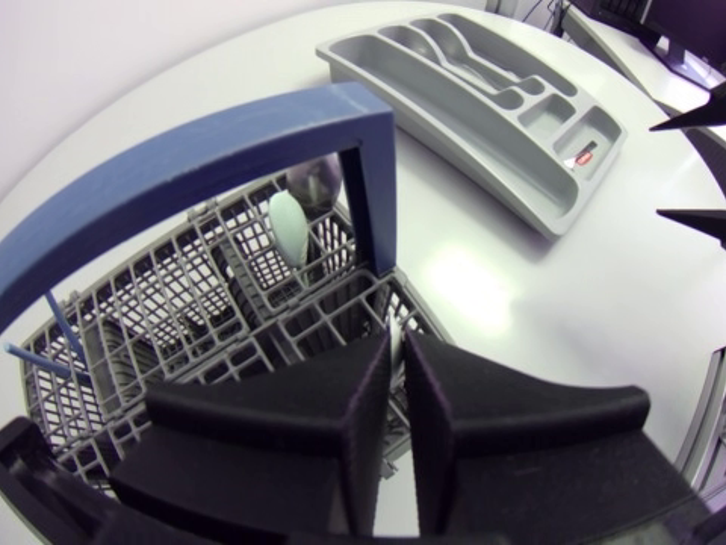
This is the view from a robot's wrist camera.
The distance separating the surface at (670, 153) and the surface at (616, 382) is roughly 46.5 centimetres.
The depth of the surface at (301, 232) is 14.7 centimetres.
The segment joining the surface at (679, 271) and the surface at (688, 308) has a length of 5.0 centimetres.
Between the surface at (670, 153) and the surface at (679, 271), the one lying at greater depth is the surface at (670, 153).
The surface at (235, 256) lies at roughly 16.0 centimetres from the camera.
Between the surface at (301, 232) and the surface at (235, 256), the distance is 4.0 centimetres.
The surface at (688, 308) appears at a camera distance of 26.4 centimetres.
